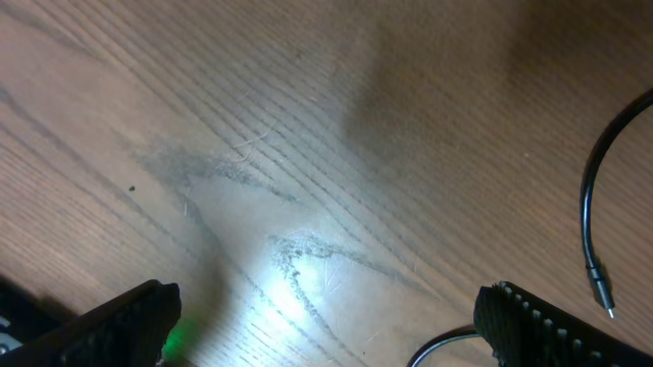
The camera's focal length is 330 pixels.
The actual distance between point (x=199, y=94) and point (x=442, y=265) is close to 17.8cm.
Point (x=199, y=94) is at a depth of 19.4cm.
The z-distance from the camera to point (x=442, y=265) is 20.2cm.
